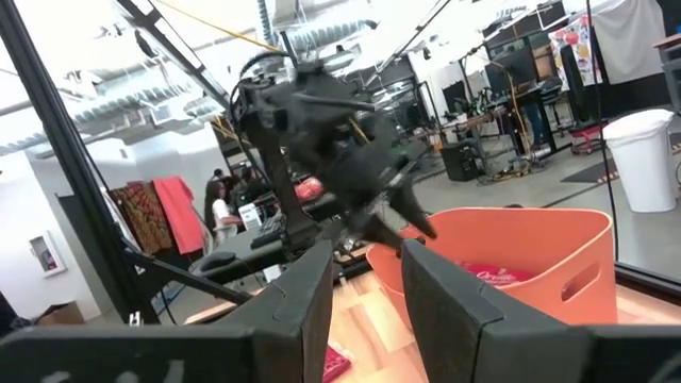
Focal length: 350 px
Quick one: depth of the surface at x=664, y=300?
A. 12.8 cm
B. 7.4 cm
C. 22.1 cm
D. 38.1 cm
D.
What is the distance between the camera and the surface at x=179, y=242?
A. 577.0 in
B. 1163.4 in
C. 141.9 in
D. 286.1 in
C.
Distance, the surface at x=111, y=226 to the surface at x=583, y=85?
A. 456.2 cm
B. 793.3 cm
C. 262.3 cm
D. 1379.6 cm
A.
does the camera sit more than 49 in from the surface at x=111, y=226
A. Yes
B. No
B.
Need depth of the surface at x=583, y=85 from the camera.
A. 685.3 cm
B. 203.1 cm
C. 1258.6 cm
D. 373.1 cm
D.
